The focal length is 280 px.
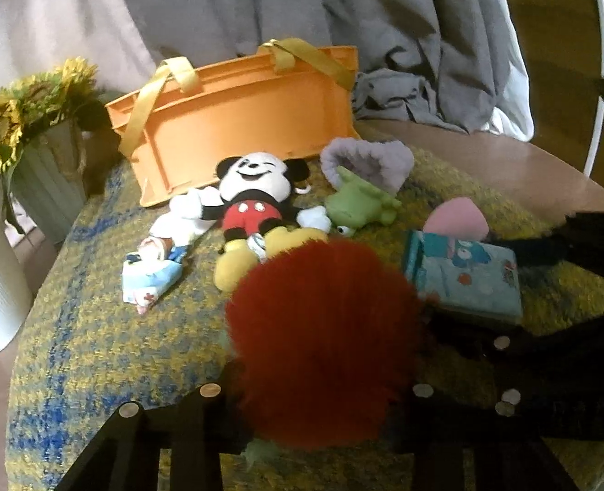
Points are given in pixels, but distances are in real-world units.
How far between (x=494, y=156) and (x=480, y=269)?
1.067ft

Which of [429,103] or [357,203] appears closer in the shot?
[357,203]

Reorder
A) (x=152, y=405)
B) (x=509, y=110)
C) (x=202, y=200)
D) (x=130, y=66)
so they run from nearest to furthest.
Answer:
(x=152, y=405) → (x=202, y=200) → (x=130, y=66) → (x=509, y=110)

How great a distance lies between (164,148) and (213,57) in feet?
0.81

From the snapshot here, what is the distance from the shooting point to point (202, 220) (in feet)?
0.71

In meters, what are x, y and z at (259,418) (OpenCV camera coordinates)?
(-0.014, 0.052, 0.073)

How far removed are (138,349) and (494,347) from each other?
0.20m

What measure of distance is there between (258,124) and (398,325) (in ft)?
0.92

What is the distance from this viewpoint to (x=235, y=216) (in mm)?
188

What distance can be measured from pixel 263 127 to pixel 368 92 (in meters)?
0.31

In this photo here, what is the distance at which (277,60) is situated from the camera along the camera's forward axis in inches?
9.60

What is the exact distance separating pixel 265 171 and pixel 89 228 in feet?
0.92

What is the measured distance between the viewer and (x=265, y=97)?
0.916 feet

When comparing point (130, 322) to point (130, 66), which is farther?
point (130, 66)

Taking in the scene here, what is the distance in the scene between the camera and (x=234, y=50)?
401mm

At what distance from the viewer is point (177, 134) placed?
0.892 feet

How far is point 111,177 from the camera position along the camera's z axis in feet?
1.30

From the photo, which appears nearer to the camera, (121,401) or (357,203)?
(121,401)

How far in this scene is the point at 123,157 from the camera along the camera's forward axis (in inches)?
16.66

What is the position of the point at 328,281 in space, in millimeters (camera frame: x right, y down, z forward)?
(8, 11, 89)

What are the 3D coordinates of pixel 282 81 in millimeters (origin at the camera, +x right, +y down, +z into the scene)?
(-23, -181, 272)

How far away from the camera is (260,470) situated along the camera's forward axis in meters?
0.09

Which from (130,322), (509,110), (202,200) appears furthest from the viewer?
(509,110)
